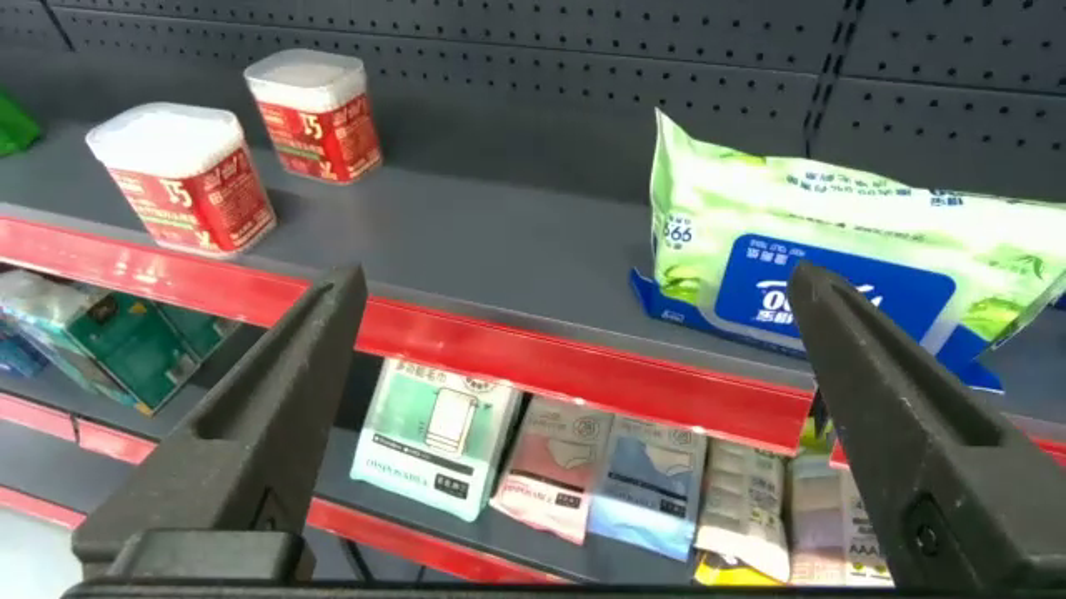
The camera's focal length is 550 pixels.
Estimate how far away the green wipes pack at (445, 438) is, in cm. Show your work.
Actual size: about 17.8 cm
Edge pixels: (369, 413), (500, 457)
Size in pixels = sqrt((500 - 369)^2 + (457 - 413)^2) = 138 px
Distance from the camera = focal length * actual size / size in pixels = 550 * 17.8 / 138 = 70.9 cm
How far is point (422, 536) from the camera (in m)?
0.663
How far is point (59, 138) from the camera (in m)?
0.554
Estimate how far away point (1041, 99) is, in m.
0.417
